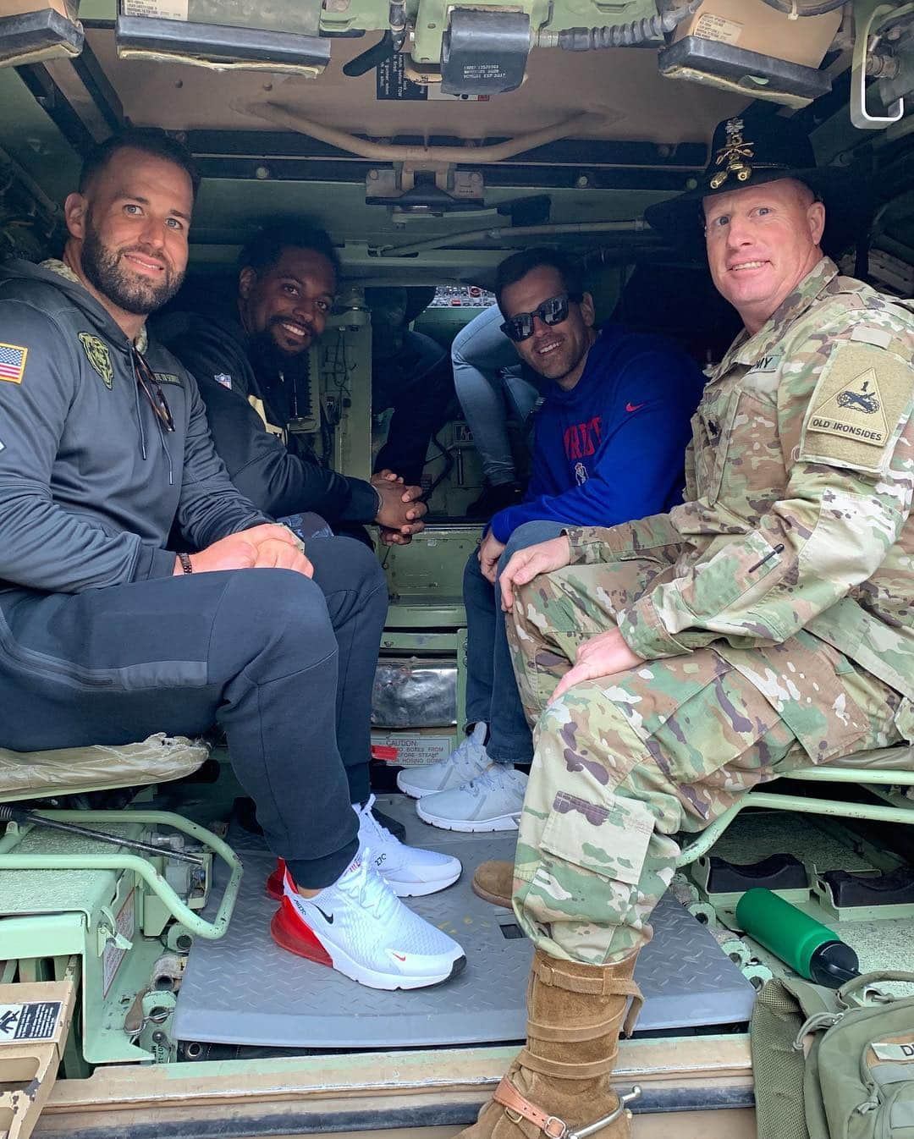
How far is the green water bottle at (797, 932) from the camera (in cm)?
212.9
